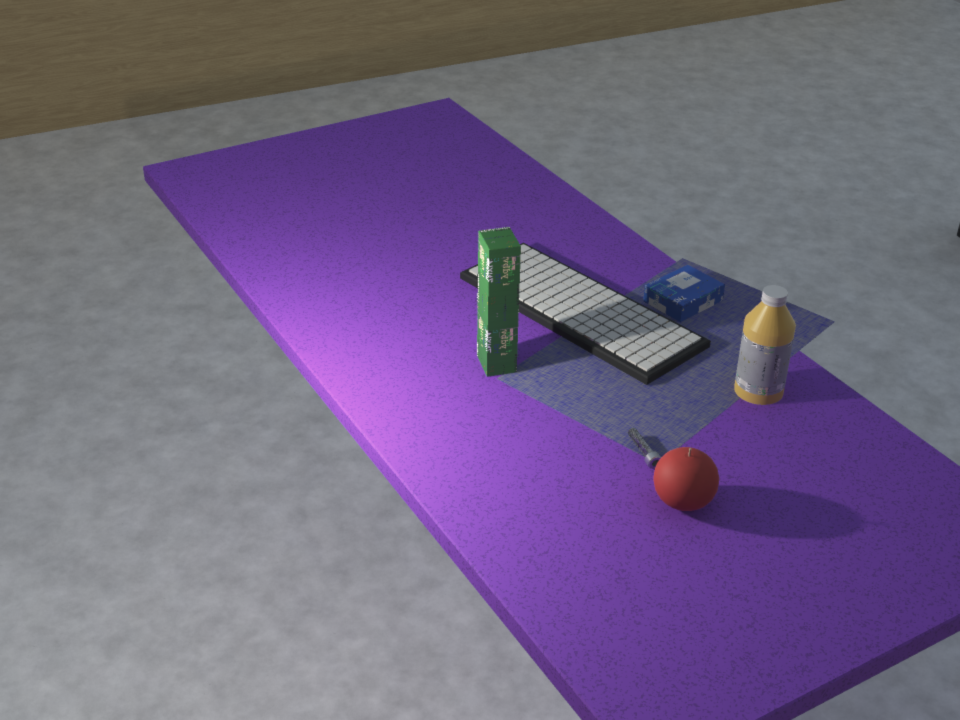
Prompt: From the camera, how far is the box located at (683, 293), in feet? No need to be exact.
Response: Its depth is about 6 feet.

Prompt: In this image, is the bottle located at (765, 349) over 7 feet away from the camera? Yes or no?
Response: no

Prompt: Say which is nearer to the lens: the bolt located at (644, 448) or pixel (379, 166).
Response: The bolt located at (644, 448) is closer.

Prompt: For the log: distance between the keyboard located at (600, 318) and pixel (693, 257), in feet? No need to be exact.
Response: I'd say 6 feet.

